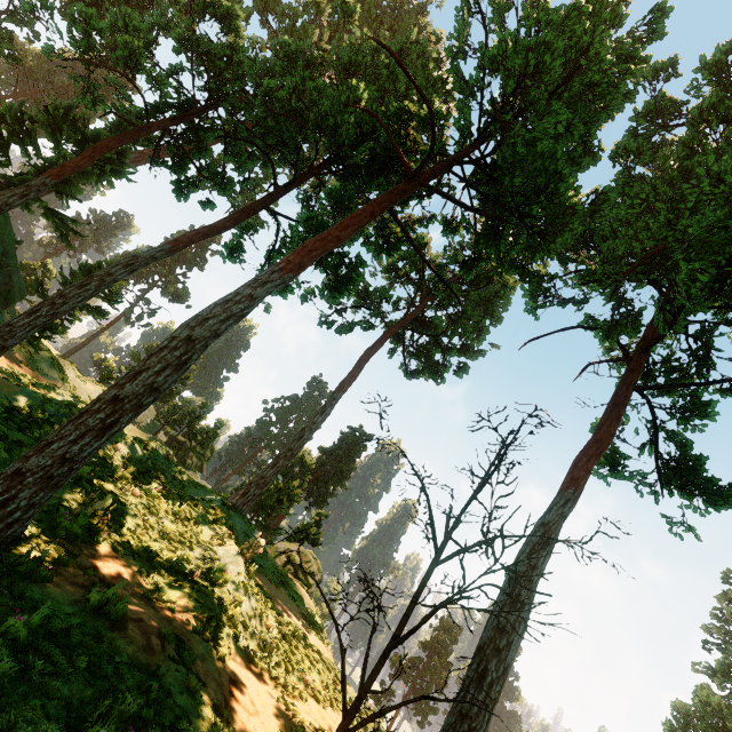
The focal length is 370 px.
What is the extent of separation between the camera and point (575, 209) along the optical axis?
11539mm

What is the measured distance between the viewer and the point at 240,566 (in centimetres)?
1115

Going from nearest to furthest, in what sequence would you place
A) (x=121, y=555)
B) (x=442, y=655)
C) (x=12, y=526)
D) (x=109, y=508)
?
(x=12, y=526)
(x=121, y=555)
(x=109, y=508)
(x=442, y=655)

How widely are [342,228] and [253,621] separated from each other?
1145 cm

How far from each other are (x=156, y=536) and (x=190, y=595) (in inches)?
100

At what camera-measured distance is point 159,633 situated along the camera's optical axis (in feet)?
21.1

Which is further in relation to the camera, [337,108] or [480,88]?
[337,108]

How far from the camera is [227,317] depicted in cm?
838

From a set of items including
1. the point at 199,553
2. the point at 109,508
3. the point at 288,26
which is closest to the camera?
the point at 109,508

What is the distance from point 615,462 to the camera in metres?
13.1

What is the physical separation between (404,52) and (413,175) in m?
12.9

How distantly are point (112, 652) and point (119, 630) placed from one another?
67 cm

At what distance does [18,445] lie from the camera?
9258 millimetres

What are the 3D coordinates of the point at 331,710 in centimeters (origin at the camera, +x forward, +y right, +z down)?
(950, -91, 895)

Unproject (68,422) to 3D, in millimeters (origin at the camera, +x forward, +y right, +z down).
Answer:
(6668, -5428, 1031)

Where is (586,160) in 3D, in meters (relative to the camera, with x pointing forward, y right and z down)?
(14.09, 8.48, -7.91)

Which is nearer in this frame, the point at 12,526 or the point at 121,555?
the point at 12,526

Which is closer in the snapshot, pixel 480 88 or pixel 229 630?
pixel 229 630

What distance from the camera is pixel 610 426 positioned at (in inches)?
475

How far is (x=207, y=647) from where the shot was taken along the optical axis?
24.9ft

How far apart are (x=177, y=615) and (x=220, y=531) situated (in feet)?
18.7

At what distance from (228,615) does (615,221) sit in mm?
18016

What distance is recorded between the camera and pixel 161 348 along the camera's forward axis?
7.59 metres
